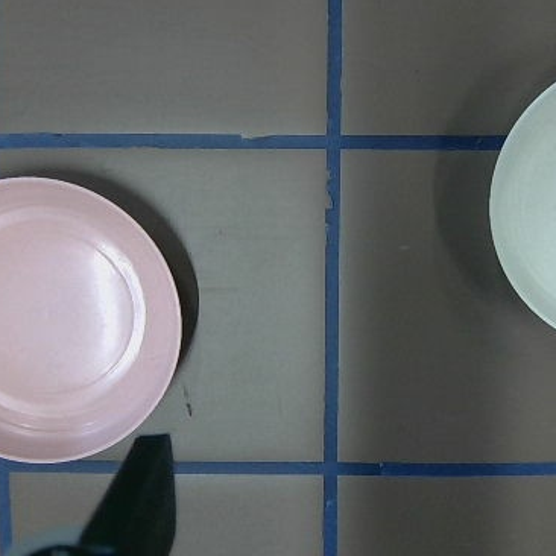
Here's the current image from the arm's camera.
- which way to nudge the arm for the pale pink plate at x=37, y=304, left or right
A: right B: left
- B
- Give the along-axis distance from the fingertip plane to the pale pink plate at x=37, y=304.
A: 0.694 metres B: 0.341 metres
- B
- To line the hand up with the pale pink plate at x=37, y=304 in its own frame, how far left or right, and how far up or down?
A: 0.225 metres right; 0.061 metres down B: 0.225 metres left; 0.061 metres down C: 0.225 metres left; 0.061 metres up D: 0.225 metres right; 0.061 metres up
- B
